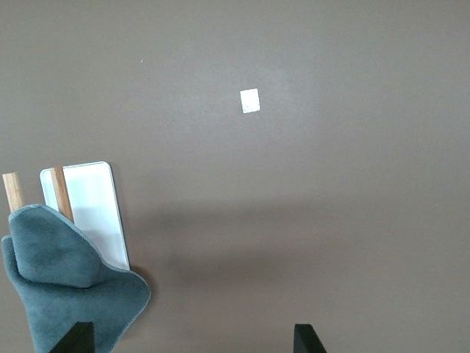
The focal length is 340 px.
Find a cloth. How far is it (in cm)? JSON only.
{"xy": [63, 281], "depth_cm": 40.1}
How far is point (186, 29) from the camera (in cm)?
46.7
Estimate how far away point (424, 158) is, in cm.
48.0
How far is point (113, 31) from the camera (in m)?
0.47
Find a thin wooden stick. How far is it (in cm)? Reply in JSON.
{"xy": [58, 175], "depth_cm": 39.9}
